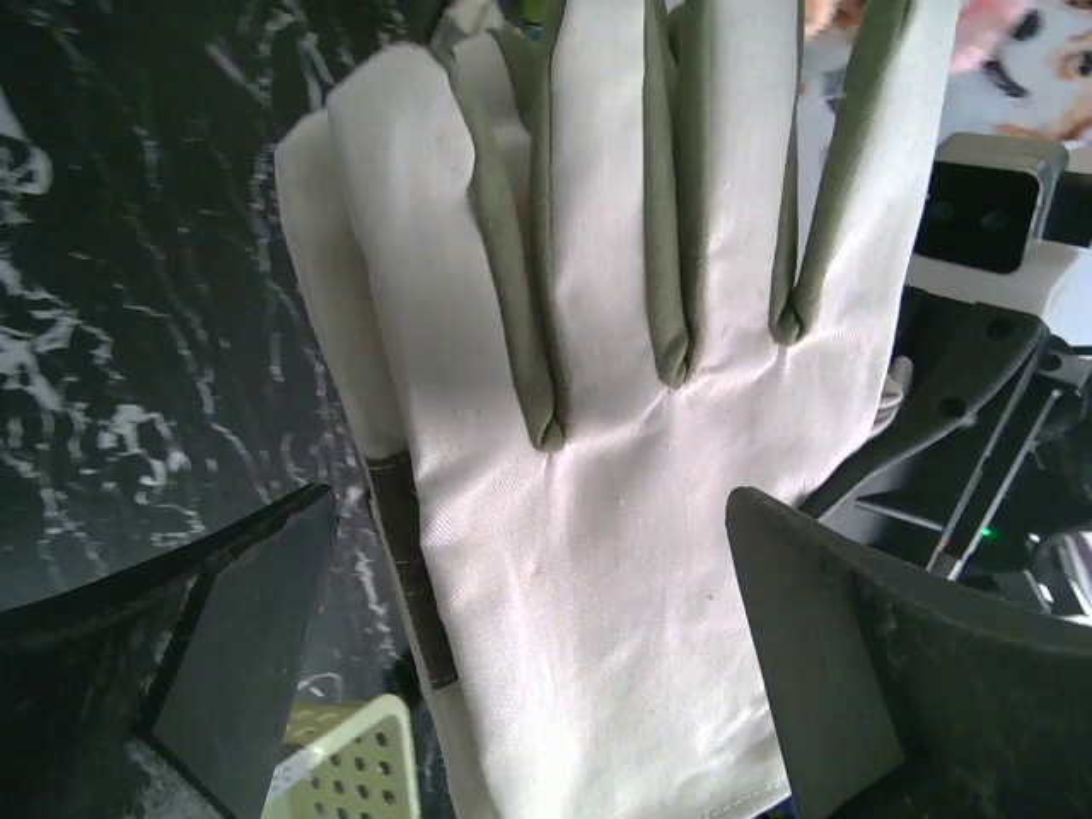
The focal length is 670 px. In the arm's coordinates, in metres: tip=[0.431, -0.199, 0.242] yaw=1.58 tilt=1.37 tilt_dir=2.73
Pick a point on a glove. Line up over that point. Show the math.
Glove: pixel (611, 348)
Going straight down, the gripper lands at: (524, 499)
Offset right in the picture ≈ -0.002 m
Offset up in the picture ≈ 0.032 m
Picture right, in the arm's axes = (cos(yaw), sin(yaw)) = (cos(1.58), sin(1.58)) = (-0.009, 1.000)
Picture up, in the arm's axes = (-sin(yaw), cos(yaw)) = (-1.000, -0.009)
Move = offset right * picture right + offset up * picture up = -0.002 * (-0.009, 1.000) + 0.032 * (-1.000, -0.009) = (-0.032, -0.002) m
Goal = tip + move = (0.431, -0.199) + (-0.032, -0.002) = (0.399, -0.201) m
Distance to move = sqrt((-0.032)^2 + (-0.002)^2) = 0.032 m
Lined up to begin with (within 0.02 m)? 0.032 >= 0.02, so no
